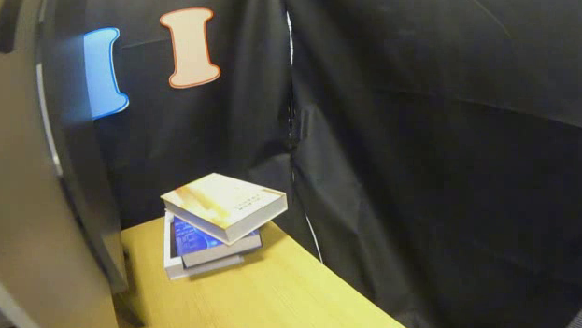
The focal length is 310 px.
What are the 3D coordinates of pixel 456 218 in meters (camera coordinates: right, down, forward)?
(0.392, 0.131, 0.619)

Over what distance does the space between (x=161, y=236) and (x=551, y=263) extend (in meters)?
0.926

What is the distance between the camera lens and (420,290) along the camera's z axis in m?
0.748

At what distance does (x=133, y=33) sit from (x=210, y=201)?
0.601 meters

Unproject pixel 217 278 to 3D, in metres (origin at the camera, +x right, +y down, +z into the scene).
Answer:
(-0.143, 0.238, 0.512)

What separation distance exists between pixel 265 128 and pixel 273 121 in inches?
1.36

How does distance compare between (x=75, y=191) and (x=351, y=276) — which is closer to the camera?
(x=75, y=191)

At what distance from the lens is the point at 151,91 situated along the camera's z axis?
2.511ft

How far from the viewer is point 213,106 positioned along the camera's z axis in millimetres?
915

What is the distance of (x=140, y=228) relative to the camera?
0.727 metres

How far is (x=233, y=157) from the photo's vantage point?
995mm

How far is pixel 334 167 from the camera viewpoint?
93.0cm

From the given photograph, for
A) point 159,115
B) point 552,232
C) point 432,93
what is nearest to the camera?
point 552,232

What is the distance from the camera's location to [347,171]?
35.74 inches

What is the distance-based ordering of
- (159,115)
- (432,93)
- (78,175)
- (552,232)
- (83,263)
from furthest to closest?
1. (159,115)
2. (432,93)
3. (552,232)
4. (78,175)
5. (83,263)

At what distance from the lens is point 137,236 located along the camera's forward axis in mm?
688

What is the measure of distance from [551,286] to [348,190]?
0.661m

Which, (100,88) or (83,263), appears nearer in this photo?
(83,263)

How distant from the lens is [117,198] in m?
0.735

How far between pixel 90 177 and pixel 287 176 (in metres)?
0.695

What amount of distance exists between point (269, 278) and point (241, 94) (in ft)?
2.265

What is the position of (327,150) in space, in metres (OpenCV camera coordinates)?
(0.115, -0.049, 0.945)

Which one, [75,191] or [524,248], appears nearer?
[75,191]
